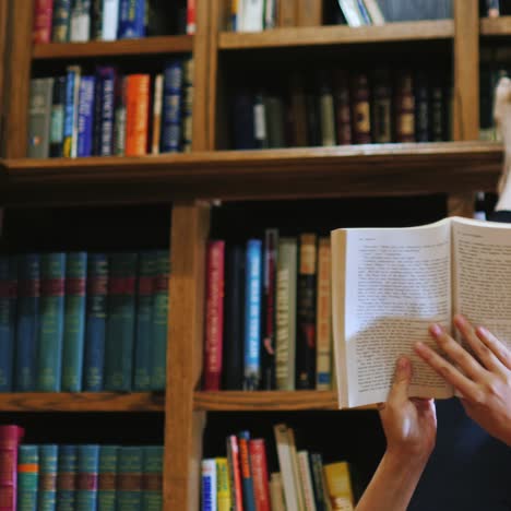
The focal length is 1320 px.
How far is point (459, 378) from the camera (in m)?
1.60
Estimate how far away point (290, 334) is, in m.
2.05
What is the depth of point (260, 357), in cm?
205.7
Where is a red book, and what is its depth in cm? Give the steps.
Position in the image: (214, 315)
Opposite edges: (212, 390), (216, 240)
Span in the image = sqrt((216 - 212)^2 + (390 - 240)^2) = 150 px
Physical span: about 23.5 cm
Distance = focal length * physical span / span in the image = 1320 * 23.5 / 150 = 206.8 cm
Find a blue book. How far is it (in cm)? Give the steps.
Position in the image: (252, 315)
Opposite edges: (251, 389), (253, 239)
Span in the image = sqrt((253 - 251)^2 + (389 - 239)^2) = 150 px
Physical span: about 23.4 cm
Distance = focal length * physical span / span in the image = 1320 * 23.4 / 150 = 205.9 cm
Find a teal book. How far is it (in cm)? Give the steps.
Position in the image: (74, 321)
Opposite edges: (71, 391), (76, 252)
Span in the image = sqrt((76 - 71)^2 + (391 - 252)^2) = 139 px
Physical span: about 22.0 cm
Distance = focal length * physical span / span in the image = 1320 * 22.0 / 139 = 208.9 cm
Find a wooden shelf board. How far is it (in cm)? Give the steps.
Position in the image: (339, 35)
Opposite edges: (218, 42), (452, 28)
Span in the image = sqrt((452 - 218)^2 + (42 - 28)^2) = 234 px
Physical span: about 37.2 cm
Distance = focal length * physical span / span in the image = 1320 * 37.2 / 234 = 209.8 cm
